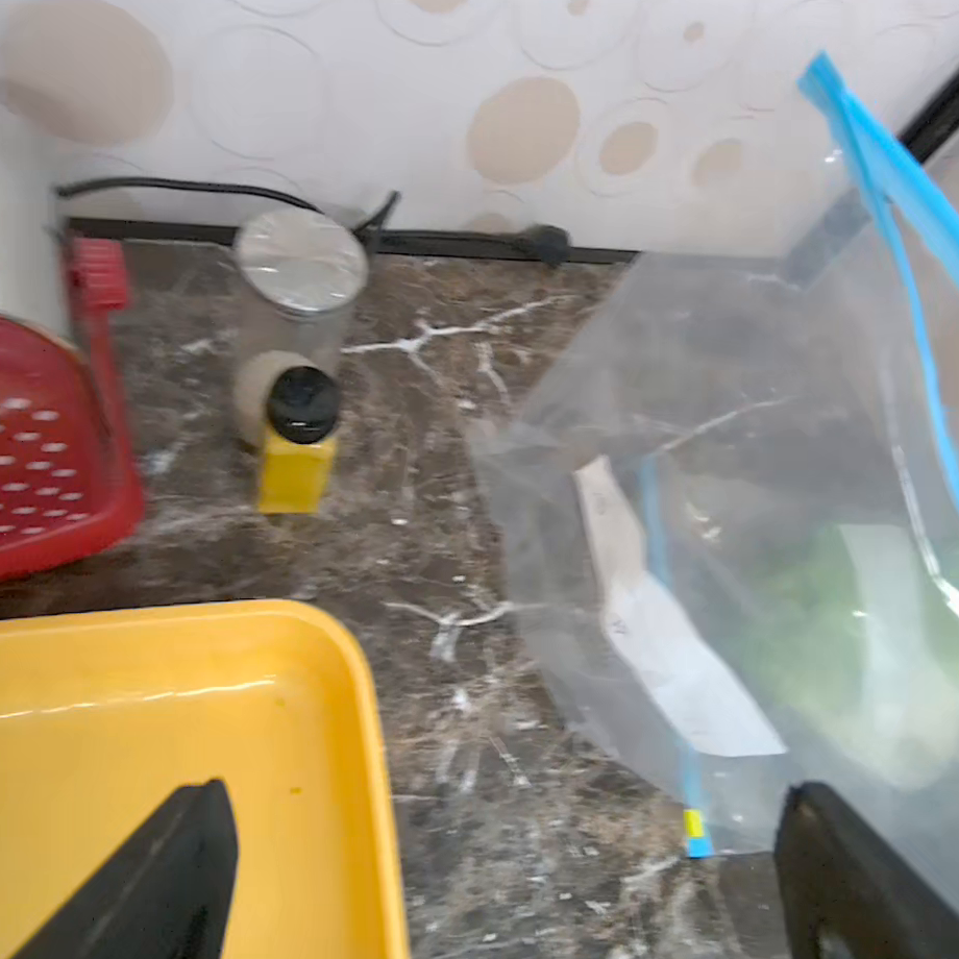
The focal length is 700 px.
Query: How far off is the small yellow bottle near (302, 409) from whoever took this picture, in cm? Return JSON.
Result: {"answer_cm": 39.7}
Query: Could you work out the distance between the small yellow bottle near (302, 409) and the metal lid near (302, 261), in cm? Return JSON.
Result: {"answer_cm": 7.7}
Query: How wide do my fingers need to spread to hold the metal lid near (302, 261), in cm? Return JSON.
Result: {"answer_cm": 7.1}
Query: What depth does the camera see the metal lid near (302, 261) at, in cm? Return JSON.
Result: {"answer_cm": 38.5}
